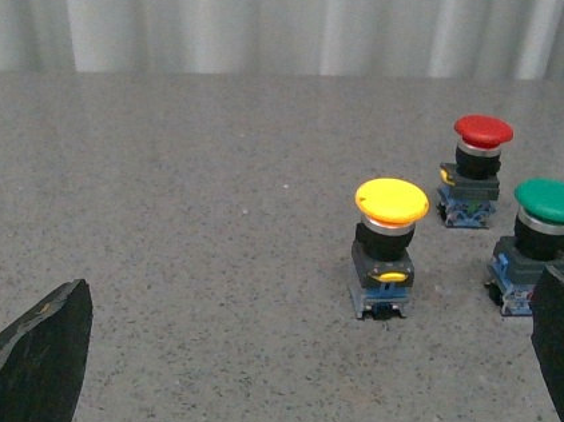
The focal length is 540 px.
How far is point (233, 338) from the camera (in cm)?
29.2
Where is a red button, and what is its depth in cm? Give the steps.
Position in the image: (481, 131)
Opposite edges: (454, 127), (512, 136)
Span in pixels = sqrt((512 - 454)**2 + (136 - 127)**2) = 59 px
Physical span ~ 3.7 cm
Depth = focal length * physical span / span in pixels = 540 * 3.7 / 59 = 33.9 cm
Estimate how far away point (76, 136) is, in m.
0.52
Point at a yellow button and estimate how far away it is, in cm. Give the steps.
Position in the image: (394, 202)
Opposite edges: (356, 201), (428, 201)
Span in pixels = 428 - 356 = 72 px
Physical span ~ 3.8 cm
Depth = focal length * physical span / span in pixels = 540 * 3.8 / 72 = 28.5 cm
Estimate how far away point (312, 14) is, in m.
0.65
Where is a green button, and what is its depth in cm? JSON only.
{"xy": [549, 199], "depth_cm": 28.1}
